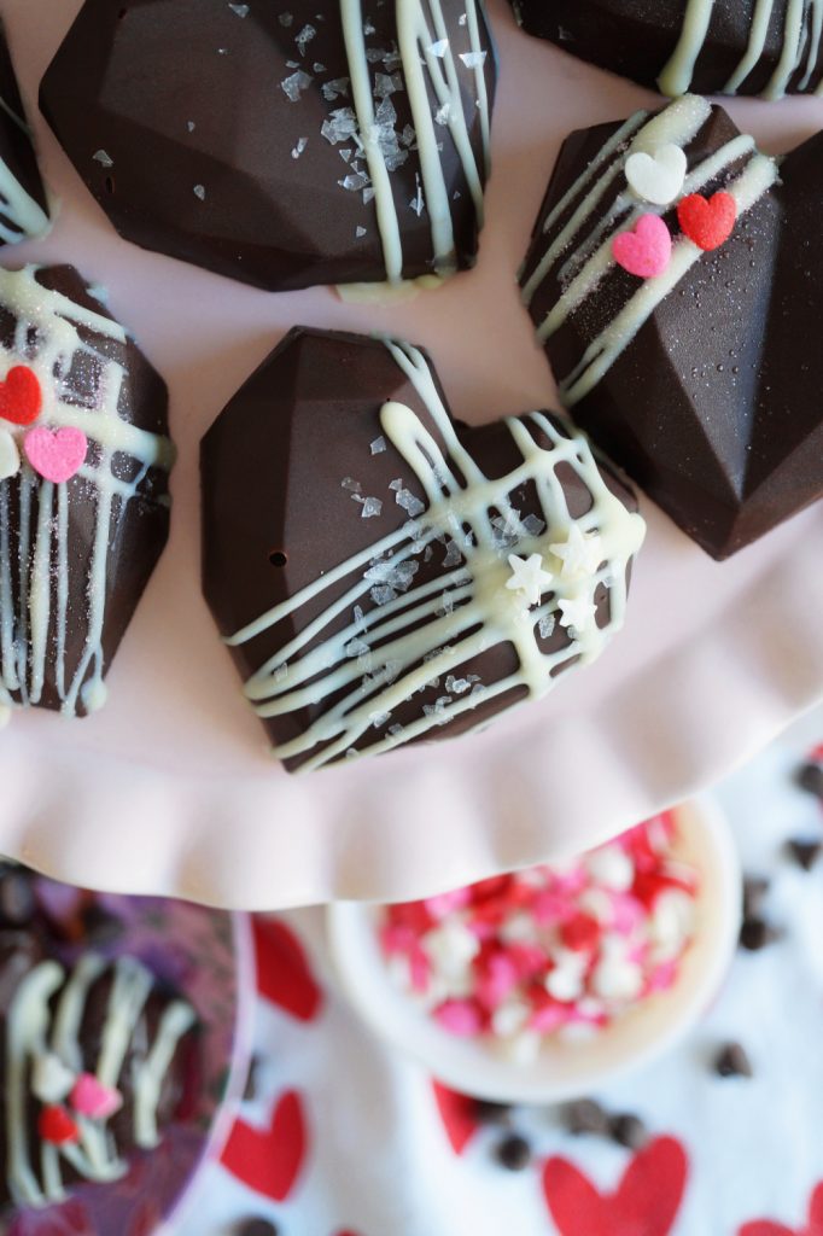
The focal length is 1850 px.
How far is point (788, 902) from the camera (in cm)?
37.1
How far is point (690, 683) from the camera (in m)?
0.30
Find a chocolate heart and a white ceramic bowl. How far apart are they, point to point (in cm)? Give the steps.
Chocolate heart: at (400, 552), depth ≈ 27.9 cm
White ceramic bowl: at (556, 1053), depth ≈ 35.9 cm
Gap in the image plane ≈ 9.9 cm
Depth gap = 35.9 - 27.9 = 8.0 cm
Total distance = √(gap in the image plane² + depth gap²) = √(9.9² + 8.0²) = 12.7 cm
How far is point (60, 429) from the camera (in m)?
0.27
